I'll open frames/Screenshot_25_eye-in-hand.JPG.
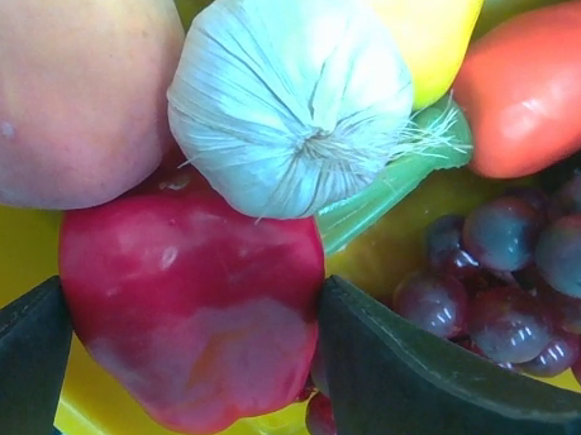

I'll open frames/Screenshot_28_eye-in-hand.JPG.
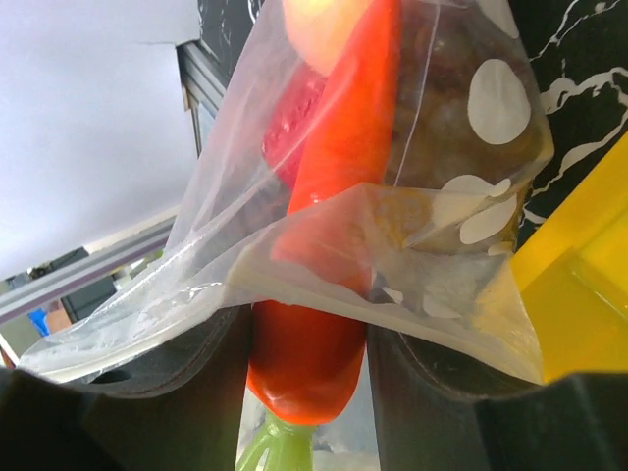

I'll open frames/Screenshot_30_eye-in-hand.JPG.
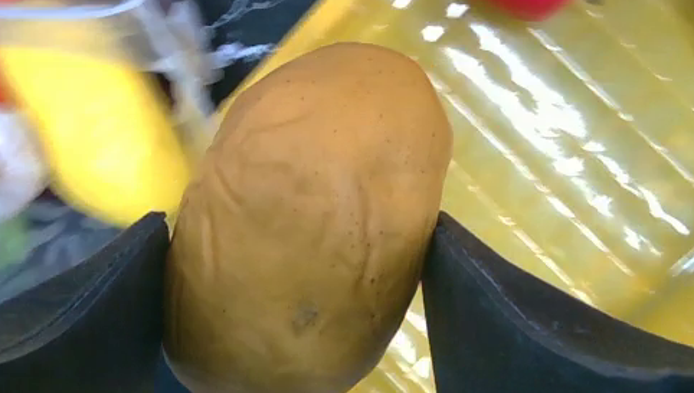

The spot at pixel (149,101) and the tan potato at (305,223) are 19 centimetres apart.
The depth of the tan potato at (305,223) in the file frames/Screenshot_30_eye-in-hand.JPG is 11 centimetres.
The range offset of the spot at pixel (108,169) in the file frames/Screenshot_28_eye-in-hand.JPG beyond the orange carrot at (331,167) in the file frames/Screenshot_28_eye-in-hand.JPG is 45 centimetres.
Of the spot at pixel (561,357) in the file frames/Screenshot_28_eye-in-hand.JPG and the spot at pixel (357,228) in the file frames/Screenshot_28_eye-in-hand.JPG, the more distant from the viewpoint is the spot at pixel (561,357) in the file frames/Screenshot_28_eye-in-hand.JPG.
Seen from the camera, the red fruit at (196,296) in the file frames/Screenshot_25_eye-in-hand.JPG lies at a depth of 12 centimetres.
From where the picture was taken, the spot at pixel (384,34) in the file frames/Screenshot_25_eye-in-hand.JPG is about 11 centimetres away.
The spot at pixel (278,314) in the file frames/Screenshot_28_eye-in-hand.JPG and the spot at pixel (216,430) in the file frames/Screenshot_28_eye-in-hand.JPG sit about 4 centimetres from each other.
